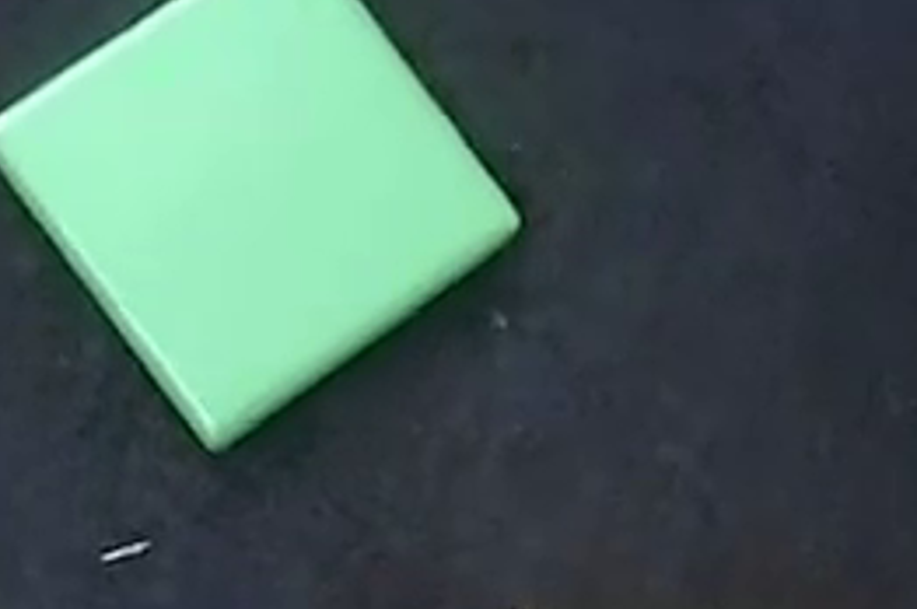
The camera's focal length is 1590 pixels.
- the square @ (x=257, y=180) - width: 3.5 centimetres
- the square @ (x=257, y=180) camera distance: 14.2 centimetres
